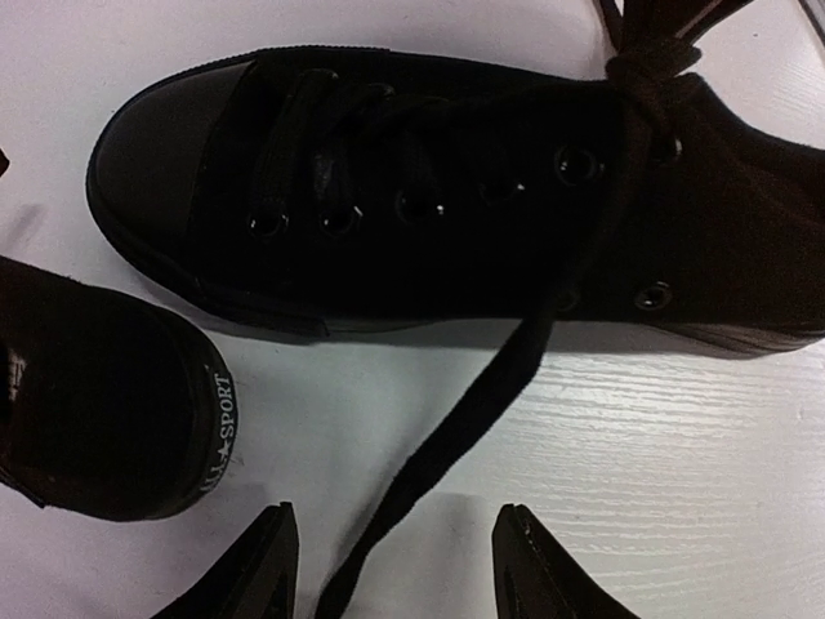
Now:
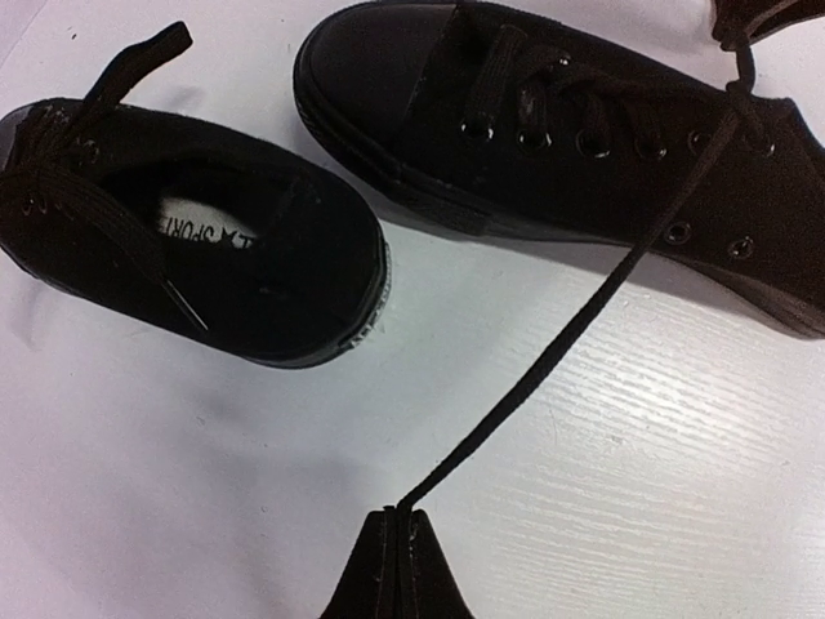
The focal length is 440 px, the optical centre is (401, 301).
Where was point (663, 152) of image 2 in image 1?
[520, 188]
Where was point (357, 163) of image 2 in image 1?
[163, 281]
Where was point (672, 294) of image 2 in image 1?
[583, 352]
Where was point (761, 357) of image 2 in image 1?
[710, 396]
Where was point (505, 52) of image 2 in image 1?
[301, 106]
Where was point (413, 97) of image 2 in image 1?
[193, 195]
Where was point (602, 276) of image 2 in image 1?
[488, 353]
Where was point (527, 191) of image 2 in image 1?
[347, 285]
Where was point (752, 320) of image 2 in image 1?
[691, 355]
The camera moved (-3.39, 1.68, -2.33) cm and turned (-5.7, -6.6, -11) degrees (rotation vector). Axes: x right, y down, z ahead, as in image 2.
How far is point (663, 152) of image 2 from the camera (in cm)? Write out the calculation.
Same point in image 1: (520, 188)
Lens distortion: too large to triangulate
Depth by eye ≈ 9.9 cm
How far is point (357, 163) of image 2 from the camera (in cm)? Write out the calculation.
Same point in image 1: (163, 281)
Lens distortion: too large to triangulate
Depth by eye ≈ 13.3 cm
